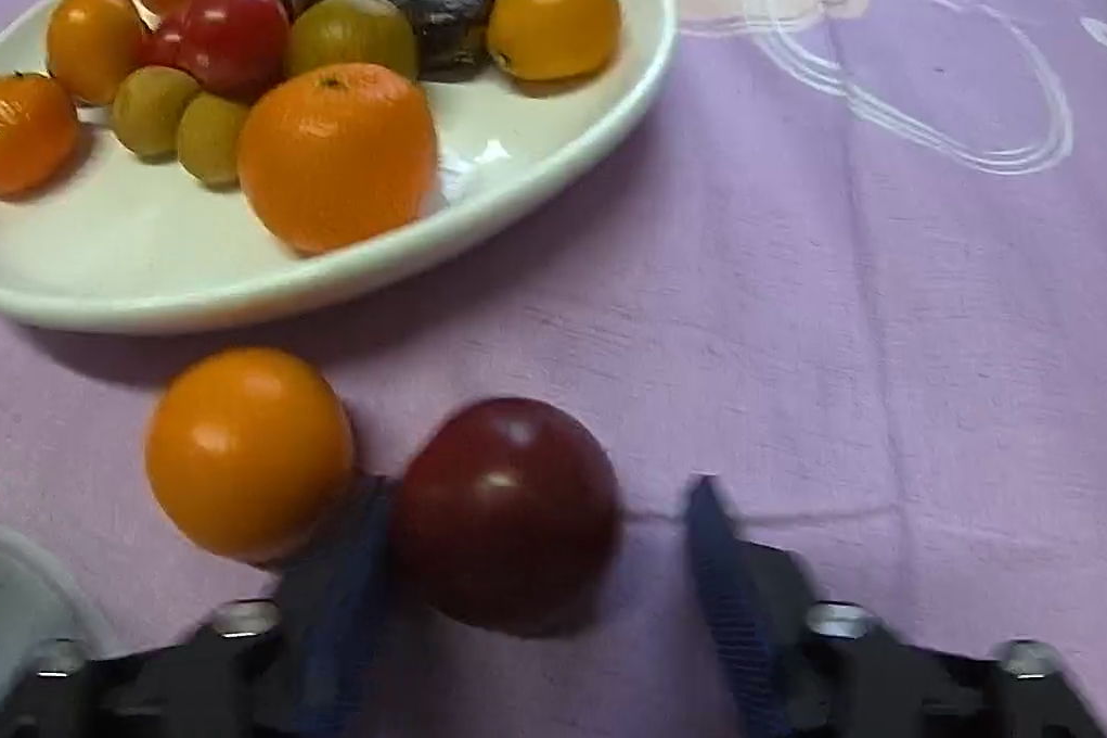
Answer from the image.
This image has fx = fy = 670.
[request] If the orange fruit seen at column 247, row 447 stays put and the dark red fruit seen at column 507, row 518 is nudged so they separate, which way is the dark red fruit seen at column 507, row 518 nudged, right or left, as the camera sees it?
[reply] right
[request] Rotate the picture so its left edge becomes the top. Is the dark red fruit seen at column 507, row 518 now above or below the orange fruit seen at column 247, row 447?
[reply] below
